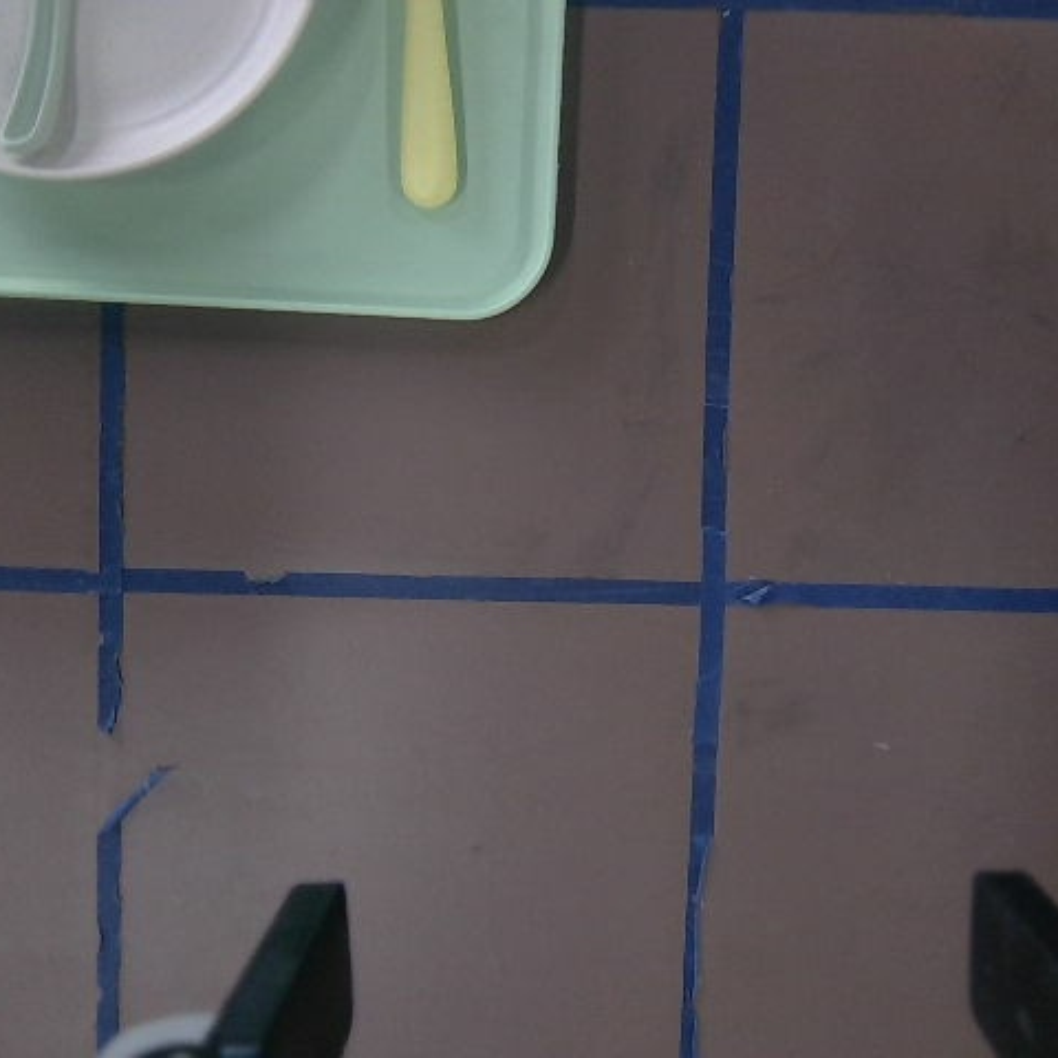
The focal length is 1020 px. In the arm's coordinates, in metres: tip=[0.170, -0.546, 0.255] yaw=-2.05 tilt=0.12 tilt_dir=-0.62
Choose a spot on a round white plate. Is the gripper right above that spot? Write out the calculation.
Round white plate: at (164, 67)
Going straight down, the gripper lands at: (604, 683)
Offset right in the image: about -0.165 m
Offset up in the image: about 0.247 m
Image right, in the arm's axes = (cos(yaw), sin(yaw)) = (cos(-2.05), sin(-2.05)) = (-0.461, -0.887)
Image up, in the arm's axes = (-sin(yaw), cos(yaw)) = (0.887, -0.461)
Move = offset right * image right + offset up * image up = -0.165 * (-0.461, -0.887) + 0.247 * (0.887, -0.461) = (0.295, 0.032) m
Goal = tip + move = (0.170, -0.546) + (0.295, 0.032) = (0.465, -0.514) m
Length of the move = sqrt(0.295^2 + 0.032^2) = 0.297 m
Lined up (within 0.02 m)? 0.297 >= 0.02, so no
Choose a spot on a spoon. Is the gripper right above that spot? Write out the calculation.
Spoon: at (27, 133)
Going straight down, the gripper lands at: (604, 683)
Offset right in the image: about -0.221 m
Offset up in the image: about 0.224 m
Image right, in the arm's axes = (cos(yaw), sin(yaw)) = (cos(-2.05), sin(-2.05)) = (-0.461, -0.887)
Image up, in the arm's axes = (-sin(yaw), cos(yaw)) = (0.887, -0.461)
Move = offset right * image right + offset up * image up = -0.221 * (-0.461, -0.887) + 0.224 * (0.887, -0.461) = (0.301, 0.093) m
Goal = tip + move = (0.170, -0.546) + (0.301, 0.093) = (0.471, -0.453) m
Length of the move = sqrt(0.301^2 + 0.093^2) = 0.315 m
Lined up (within 0.02 m)? 0.315 >= 0.02, so no
